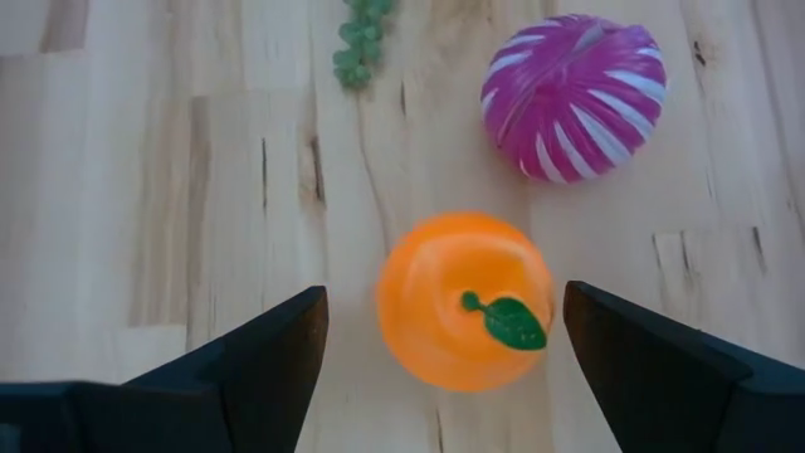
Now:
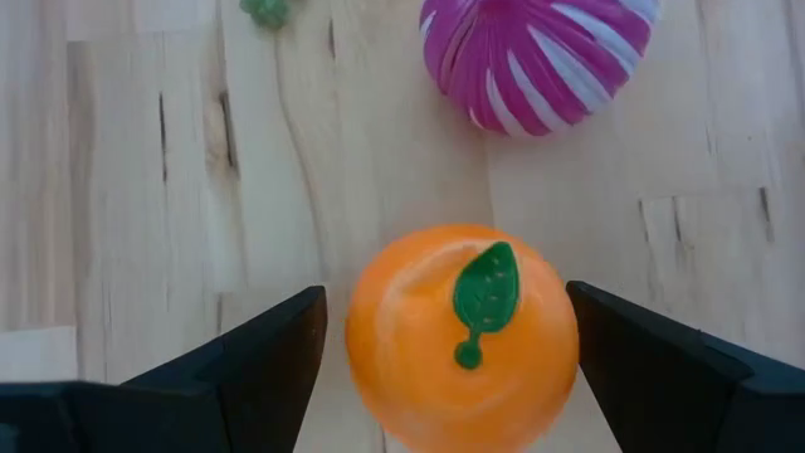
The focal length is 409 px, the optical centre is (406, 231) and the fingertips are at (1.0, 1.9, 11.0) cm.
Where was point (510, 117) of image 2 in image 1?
[552, 168]
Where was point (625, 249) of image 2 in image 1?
[641, 274]
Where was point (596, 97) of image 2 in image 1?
[620, 155]
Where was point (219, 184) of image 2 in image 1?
[308, 211]
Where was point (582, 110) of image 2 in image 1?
[609, 164]
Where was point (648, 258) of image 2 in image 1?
[660, 281]
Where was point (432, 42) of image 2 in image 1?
[493, 111]
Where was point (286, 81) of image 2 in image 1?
[365, 131]
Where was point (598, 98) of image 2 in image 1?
[621, 156]
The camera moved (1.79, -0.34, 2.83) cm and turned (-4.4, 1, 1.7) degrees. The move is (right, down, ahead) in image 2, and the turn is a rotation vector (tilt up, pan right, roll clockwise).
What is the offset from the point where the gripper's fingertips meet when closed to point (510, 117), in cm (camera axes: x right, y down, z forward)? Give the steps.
Same point in image 1: (552, 168)
Lens distortion: small
Corrected for the turn = (552, 168) rotated by (4.4, -1, -1.7) degrees = (544, 132)
Disparity in x = 544 - 510 = 34 px
Pixels from centre = 544 - 406 = 138 px
Depth = (focal length * move right - pixels from centre * move ahead) / disparity = (409 * 1.79 - 138 * 2.83) / 34 = (732.11 - 390.54) / 34 = 341.57 / 34 = 10.0 cm
Right of the camera = (x - centre x) * depth / focal length = (510 - 406) * 10.0 / 409 = 2.5 cm
Down from the camera = (y - centre y) * depth / focal length = (117 - 231) * 10.0 / 409 = -2.8 cm
Offset = (right, down, depth) - fingertips = (2.5, -2.8, 10.0) - (1.0, 1.9, 11.0) = (1.5, -4.7, -1.0) cm
Between the fingers? no
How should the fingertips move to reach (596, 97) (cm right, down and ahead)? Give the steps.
Same point in image 1: (620, 155)
Lens distortion: small
Corrected for the turn = (620, 155) rotated by (4.4, -1, -1.7) degrees = (612, 116)
Disparity in y = 116 - 97 = 19 px
Pixels from centre = 116 - 231 = -115 px
Depth = (focal length * move down - pixels from centre * move ahead) / disparity = (409 * (-0.34) - (-115) * 2.83) / 19 = (-139.06 - (-325.45)) / 19 = 186.39 / 19 = 9.8 cm
Right of the camera = (x - centre x) * depth / focal length = (596 - 406) * 9.8 / 409 = 4.6 cm
Down from the camera = (y - centre y) * depth / focal length = (97 - 231) * 9.8 / 409 = -3.2 cm
Offset = (right, down, depth) - fingertips = (4.6, -3.2, 9.8) - (1.0, 1.9, 11.0) = (3.6, -5.1, -1.2) cm
Between the fingers? no
